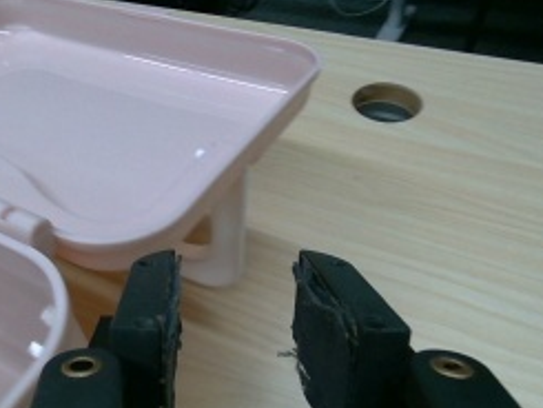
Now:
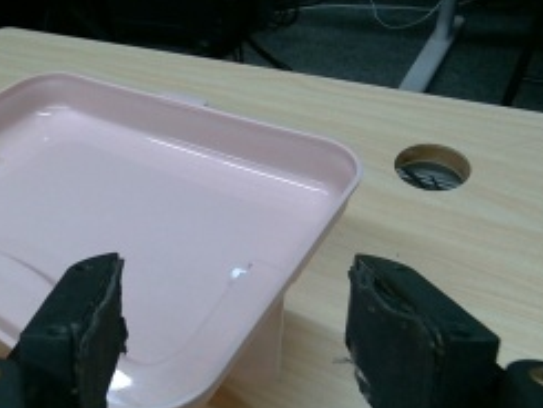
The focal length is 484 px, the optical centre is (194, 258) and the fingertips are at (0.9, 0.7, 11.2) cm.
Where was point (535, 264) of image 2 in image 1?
[480, 183]
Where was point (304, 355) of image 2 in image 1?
[265, 266]
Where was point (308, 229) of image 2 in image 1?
[268, 113]
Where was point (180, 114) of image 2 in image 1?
[143, 25]
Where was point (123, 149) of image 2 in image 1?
[86, 64]
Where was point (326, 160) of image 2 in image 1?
[287, 61]
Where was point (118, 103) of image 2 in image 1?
[81, 19]
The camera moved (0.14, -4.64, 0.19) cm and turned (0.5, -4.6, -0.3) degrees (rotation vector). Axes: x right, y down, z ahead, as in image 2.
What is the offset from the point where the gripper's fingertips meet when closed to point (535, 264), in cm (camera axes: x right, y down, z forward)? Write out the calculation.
Same point in image 1: (480, 183)
Lens distortion: small
Without the rotation = (480, 183) rotated by (-0.5, 4.6, 0.3) degrees = (535, 185)
Parallax in y = 185 - 264 = -79 px
Pixels from centre = 185 - 258 = -73 px
Depth = (focal length * move down - pixels from centre * move ahead) / parallax = (484 * (-4.64) - (-73) * 0.19) / (-79) = (-2245.76 - (-13.87)) / (-79) = -2231.89 / (-79) = 28.3 cm
Right of the camera ≈ 20.2 cm
Down from the camera ≈ 0.4 cm
From the fingertips = (right, down, depth) - fingertips = (20.2, 0.4, 28.3) - (0.9, 0.7, 11.2) = (19.3, -0.3, 17.1) cm
Would closing now pinch that exact spot? no
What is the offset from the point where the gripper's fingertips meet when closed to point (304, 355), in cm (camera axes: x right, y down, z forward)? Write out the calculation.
Same point in image 1: (265, 266)
Lens distortion: small
Without the rotation = (265, 266) rotated by (-0.5, 4.6, 0.3) degrees = (305, 271)
Parallax in y = 271 - 355 = -84 px
Pixels from centre = 271 - 258 = 13 px
Depth = (focal length * move down - pixels from centre * move ahead) / parallax = (484 * (-4.64) - 13 * 0.19) / (-84) = (-2245.76 - 2.47) / (-84) = -2248.23 / (-84) = 26.8 cm
Right of the camera = (x - centre x) * depth / focal length = (304 - 194) * 26.8 / 484 = 6.1 cm
Down from the camera = (y - centre y) * depth / focal length = (355 - 258) * 26.8 / 484 = 5.4 cm
From the fingertips = (right, down, depth) - fingertips = (6.1, 5.4, 26.8) - (0.9, 0.7, 11.2) = (5.2, 4.7, 15.6) cm
Would closing now pinch that exact spot? no
